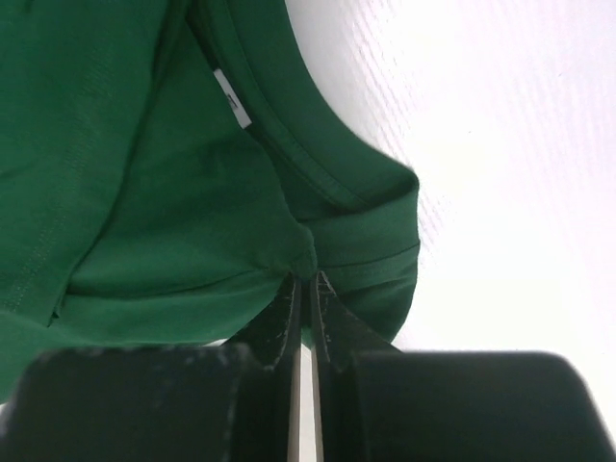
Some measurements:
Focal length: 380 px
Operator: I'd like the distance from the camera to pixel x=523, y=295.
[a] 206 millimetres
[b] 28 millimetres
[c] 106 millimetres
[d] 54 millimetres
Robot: a
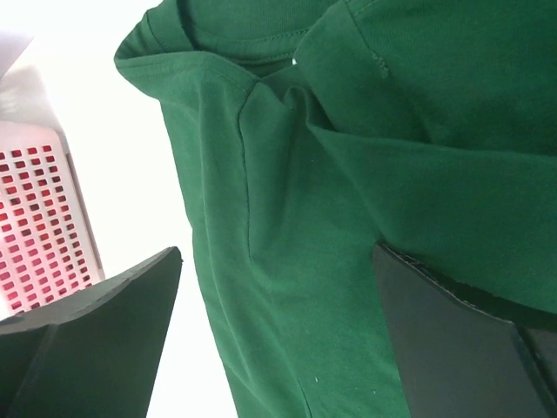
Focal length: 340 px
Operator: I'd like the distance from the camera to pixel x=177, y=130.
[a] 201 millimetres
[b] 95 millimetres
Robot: a
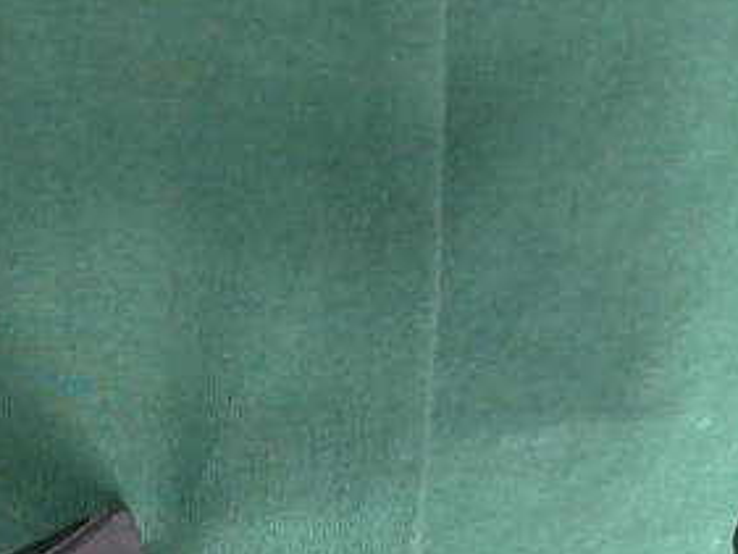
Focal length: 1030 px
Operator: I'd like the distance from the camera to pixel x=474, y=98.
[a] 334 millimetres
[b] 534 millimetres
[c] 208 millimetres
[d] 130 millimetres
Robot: d
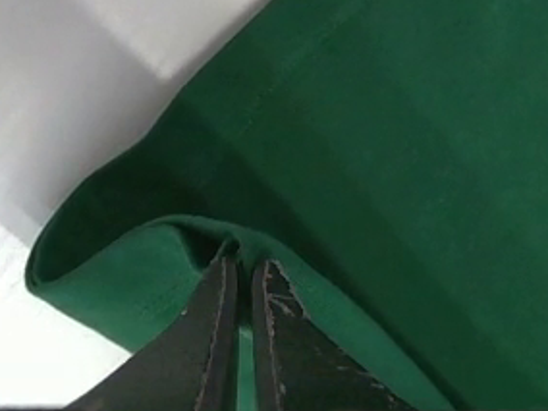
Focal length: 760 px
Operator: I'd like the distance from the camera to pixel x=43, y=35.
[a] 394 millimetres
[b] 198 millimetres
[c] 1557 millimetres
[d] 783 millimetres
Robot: b
